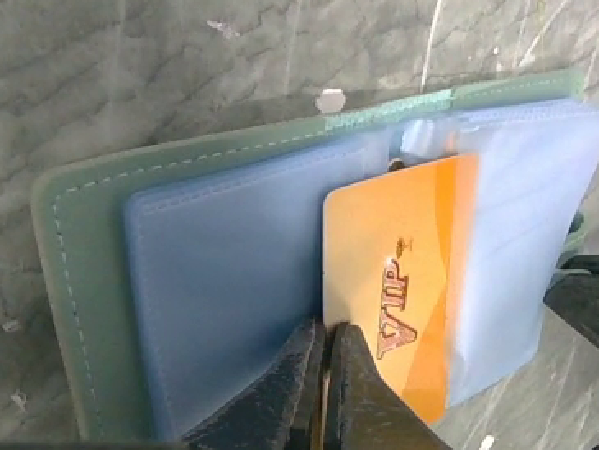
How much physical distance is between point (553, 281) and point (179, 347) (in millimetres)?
128

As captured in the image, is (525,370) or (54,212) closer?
(54,212)

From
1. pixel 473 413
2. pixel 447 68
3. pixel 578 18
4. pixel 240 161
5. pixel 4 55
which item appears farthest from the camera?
pixel 473 413

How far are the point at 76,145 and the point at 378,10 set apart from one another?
6.9 cm

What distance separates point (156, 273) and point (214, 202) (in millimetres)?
18

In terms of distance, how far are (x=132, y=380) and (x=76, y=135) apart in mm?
52

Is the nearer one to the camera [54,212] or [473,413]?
[54,212]

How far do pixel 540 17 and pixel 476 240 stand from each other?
2.50 inches

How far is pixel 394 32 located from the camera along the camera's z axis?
0.473 ft

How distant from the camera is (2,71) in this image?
0.332 feet

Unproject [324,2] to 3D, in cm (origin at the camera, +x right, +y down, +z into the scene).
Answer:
(0.5, -4.4, 13.1)

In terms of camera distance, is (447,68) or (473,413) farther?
(473,413)

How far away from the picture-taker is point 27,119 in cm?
10.5

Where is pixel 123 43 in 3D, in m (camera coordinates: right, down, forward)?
(-0.029, -0.030, 0.110)

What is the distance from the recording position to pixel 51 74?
10.5 centimetres

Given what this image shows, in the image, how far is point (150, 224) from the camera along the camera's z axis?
12.3 cm

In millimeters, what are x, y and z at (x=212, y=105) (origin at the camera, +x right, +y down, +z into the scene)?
(-16, -22, 123)

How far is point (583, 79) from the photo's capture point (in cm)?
19.6

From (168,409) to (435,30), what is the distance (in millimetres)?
106

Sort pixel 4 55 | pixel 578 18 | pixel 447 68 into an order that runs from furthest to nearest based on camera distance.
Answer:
pixel 578 18 > pixel 447 68 > pixel 4 55

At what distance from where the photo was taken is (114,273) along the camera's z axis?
12.3cm

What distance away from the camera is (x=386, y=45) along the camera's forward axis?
0.473ft

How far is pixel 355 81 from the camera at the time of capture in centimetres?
14.2
